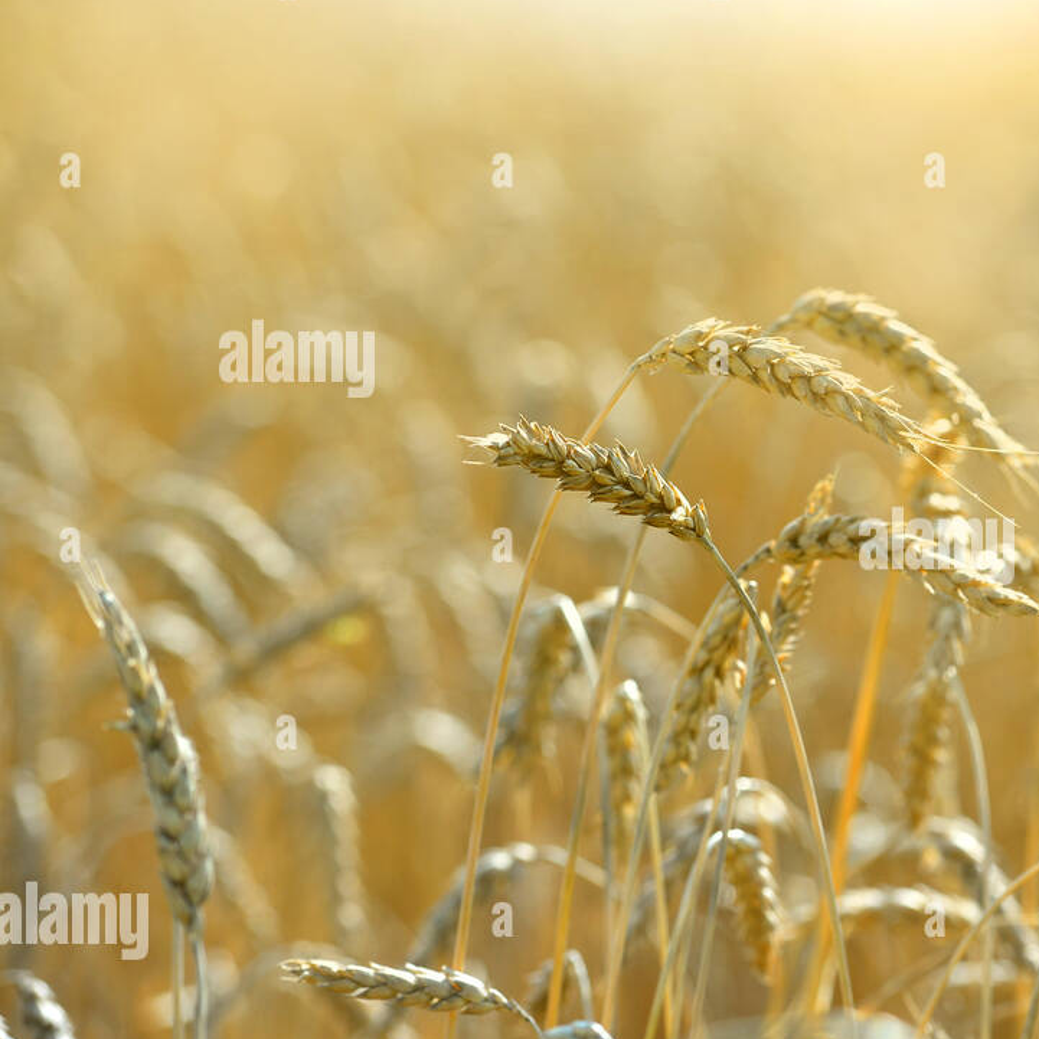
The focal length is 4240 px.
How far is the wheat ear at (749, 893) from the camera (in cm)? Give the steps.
Opposite edges: (737, 827), (771, 977)
Real size ≈ 5.5 cm
Size in pixels = √((771 − 737)² + (977 − 827)²) = 154 px
Depth = focal length × real size ÷ size in pixels = 4240 × 5.5 ÷ 154 = 151.4 cm
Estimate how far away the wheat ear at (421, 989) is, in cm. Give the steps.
Opposite edges: (283, 974), (516, 1001)
Real size ≈ 7.6 cm
Size in pixels = √((516 − 283)² + (1001 − 974)²) = 235 px
Depth = focal length × real size ÷ size in pixels = 4240 × 7.6 ÷ 235 = 137.1 cm
